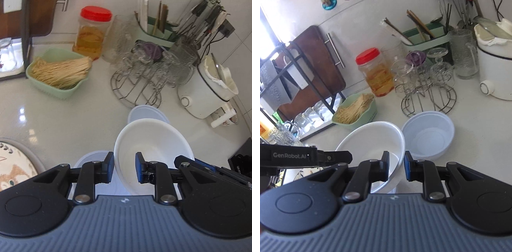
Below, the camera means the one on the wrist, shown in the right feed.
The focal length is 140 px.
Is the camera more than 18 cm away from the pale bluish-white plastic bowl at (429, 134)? Yes.
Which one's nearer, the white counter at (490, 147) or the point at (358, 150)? point at (358, 150)
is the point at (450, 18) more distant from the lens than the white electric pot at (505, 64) Yes.
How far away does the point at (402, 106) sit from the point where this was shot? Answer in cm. 44.8
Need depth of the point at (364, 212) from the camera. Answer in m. 0.047
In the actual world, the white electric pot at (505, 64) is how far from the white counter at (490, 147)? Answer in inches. 7.6
